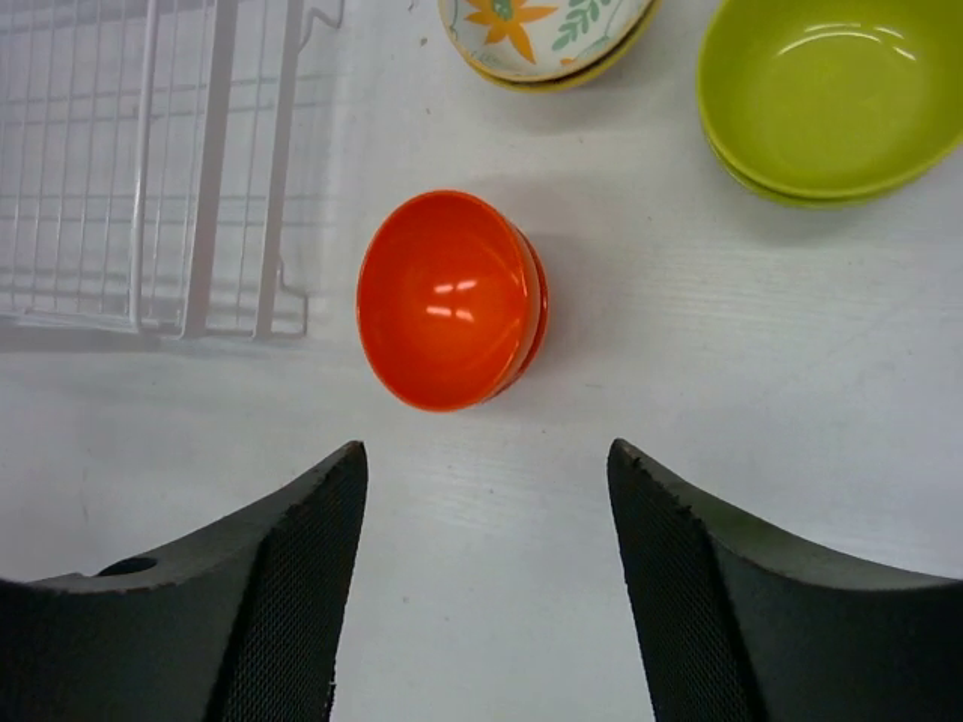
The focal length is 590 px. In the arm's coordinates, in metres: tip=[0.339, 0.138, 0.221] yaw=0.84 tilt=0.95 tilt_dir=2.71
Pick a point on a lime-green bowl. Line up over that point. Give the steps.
Lime-green bowl: at (831, 98)
Where the gripper would land: (629, 405)
Gap right in the image ≈ 0.103 m
Gap up in the image ≈ 0.154 m
Image right, in the arm's axes = (cos(yaw), sin(yaw)) = (cos(0.84), sin(0.84)) = (0.667, 0.745)
Image up, in the arm's axes = (-sin(yaw), cos(yaw)) = (-0.745, 0.667)
Move = gap right * image right + gap up * image up = 0.103 * (0.667, 0.745) + 0.154 * (-0.745, 0.667) = (-0.046, 0.179) m
New position = tip + move = (0.339, 0.138) + (-0.046, 0.179) = (0.293, 0.317) m
Distance to move = sqrt((-0.046)^2 + 0.179^2) = 0.185 m
Lined up before moving (within 0.02 m)? 0.185 >= 0.02, so no
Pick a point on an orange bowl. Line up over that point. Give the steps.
Orange bowl: at (453, 292)
Where the gripper would land: (629, 405)
Gap right in the image ≈ -0.100 m
Gap up in the image ≈ 0.068 m
Image right, in the arm's axes = (cos(yaw), sin(yaw)) = (cos(0.84), sin(0.84)) = (0.667, 0.745)
Image up, in the arm's axes = (-sin(yaw), cos(yaw)) = (-0.745, 0.667)
Move = gap right * image right + gap up * image up = -0.100 * (0.667, 0.745) + 0.068 * (-0.745, 0.667) = (-0.117, -0.029) m
New position = tip + move = (0.339, 0.138) + (-0.117, -0.029) = (0.222, 0.109) m
Distance to move = sqrt((-0.117)^2 + (-0.029)^2) = 0.121 m
Lined up before moving (within 0.02 m)? 0.121 >= 0.02, so no
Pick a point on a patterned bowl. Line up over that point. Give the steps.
Patterned bowl: at (519, 41)
Where the gripper would land: (629, 405)
Gap right in the image ≈ -0.057 m
Gap up in the image ≈ 0.212 m
Image right, in the arm's axes = (cos(yaw), sin(yaw)) = (cos(0.84), sin(0.84)) = (0.667, 0.745)
Image up, in the arm's axes = (-sin(yaw), cos(yaw)) = (-0.745, 0.667)
Move = gap right * image right + gap up * image up = -0.057 * (0.667, 0.745) + 0.212 * (-0.745, 0.667) = (-0.196, 0.099) m
New position = tip + move = (0.339, 0.138) + (-0.196, 0.099) = (0.143, 0.237) m
Distance to move = sqrt((-0.196)^2 + 0.099^2) = 0.220 m
Lined up before moving (within 0.02 m)? 0.220 >= 0.02, so no
